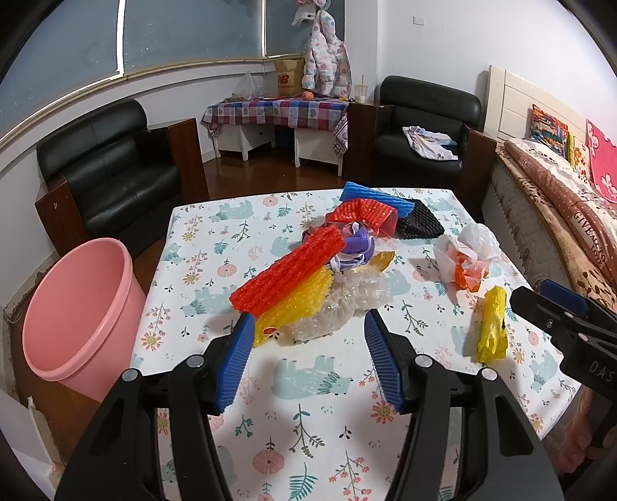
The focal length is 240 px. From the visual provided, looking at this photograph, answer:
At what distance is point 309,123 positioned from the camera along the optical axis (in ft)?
4.66

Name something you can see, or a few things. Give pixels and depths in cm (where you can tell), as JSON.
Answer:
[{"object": "bumpy yellow foam net", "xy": [292, 304]}, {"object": "long red foam net", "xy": [289, 273]}, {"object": "blue ribbed roll", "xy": [370, 194], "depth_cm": 26.5}, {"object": "table", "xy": [216, 231], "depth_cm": 31.8}, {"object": "pink bucket", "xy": [73, 304]}]

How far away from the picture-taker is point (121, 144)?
3.205 feet

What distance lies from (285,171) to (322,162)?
0.32m

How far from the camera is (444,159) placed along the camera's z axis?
3.551 ft

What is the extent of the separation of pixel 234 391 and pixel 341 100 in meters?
1.79

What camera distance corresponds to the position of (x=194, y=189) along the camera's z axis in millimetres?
1153

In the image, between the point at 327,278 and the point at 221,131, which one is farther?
the point at 221,131

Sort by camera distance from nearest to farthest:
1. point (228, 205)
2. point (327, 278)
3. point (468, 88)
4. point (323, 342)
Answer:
1. point (327, 278)
2. point (323, 342)
3. point (228, 205)
4. point (468, 88)

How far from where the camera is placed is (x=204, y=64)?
1.36 metres

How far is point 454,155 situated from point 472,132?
0.628 feet

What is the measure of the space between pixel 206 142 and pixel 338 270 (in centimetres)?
218.5

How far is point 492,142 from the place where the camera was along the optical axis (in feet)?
2.92

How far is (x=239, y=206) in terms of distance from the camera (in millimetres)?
354

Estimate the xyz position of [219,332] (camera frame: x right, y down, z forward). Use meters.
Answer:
(-0.085, 0.074, 0.206)

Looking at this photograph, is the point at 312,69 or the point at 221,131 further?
the point at 221,131

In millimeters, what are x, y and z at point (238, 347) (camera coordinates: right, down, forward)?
(-30, 39, 90)

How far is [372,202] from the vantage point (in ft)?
0.85
